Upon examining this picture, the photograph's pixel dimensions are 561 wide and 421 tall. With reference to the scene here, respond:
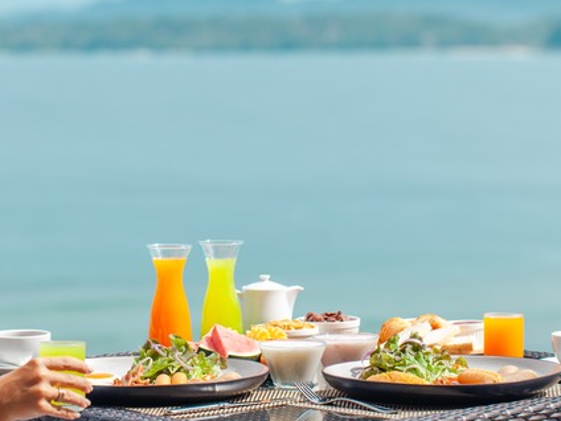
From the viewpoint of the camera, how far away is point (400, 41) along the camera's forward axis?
35.9 meters

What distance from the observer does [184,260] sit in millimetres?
3293

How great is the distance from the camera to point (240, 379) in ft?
8.60

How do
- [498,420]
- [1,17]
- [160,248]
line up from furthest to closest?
[1,17] > [160,248] > [498,420]

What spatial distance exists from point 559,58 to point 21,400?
38277 mm

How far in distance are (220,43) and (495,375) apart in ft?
111

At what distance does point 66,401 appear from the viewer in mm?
2098

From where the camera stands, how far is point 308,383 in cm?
287

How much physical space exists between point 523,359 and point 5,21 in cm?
3699

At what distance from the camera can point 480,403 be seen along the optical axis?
8.46 ft

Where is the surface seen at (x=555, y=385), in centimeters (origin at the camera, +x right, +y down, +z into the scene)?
(55, 35, 281)

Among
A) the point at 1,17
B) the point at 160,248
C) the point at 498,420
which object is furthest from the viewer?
the point at 1,17

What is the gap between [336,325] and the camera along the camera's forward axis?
10.8 ft

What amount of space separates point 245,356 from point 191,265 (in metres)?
18.5

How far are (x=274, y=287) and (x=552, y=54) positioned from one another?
1388 inches

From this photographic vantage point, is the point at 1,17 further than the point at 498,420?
Yes

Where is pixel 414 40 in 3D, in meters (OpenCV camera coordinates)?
(3.46, -4.38, 35.98)

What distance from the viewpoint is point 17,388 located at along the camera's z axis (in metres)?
2.09

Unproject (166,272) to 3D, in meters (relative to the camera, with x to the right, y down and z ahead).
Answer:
(-0.26, 0.14, 3.20)

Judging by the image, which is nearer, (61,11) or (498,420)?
(498,420)

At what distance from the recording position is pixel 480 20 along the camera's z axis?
37.1 meters

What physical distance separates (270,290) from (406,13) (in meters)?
34.8
